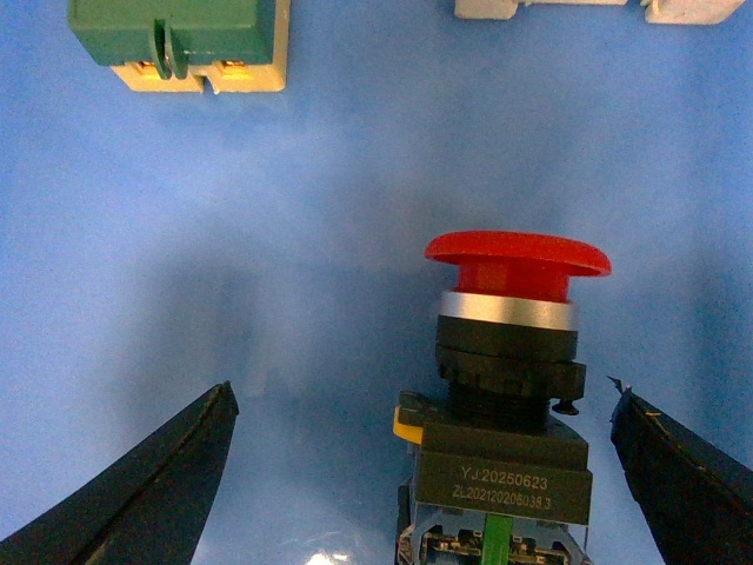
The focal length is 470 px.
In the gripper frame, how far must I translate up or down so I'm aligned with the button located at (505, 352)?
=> A correction of 16mm up.
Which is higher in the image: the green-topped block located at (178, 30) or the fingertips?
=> The green-topped block located at (178, 30) is higher in the image.
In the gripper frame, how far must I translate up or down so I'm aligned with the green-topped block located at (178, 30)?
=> A correction of 68mm up.
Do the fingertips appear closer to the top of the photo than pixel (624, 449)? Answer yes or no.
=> Yes.
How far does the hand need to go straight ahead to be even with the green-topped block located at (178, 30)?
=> I'd say 36mm.
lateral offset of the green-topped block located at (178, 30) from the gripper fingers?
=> I'd say 51mm left.
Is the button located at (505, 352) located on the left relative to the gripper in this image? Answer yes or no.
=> No
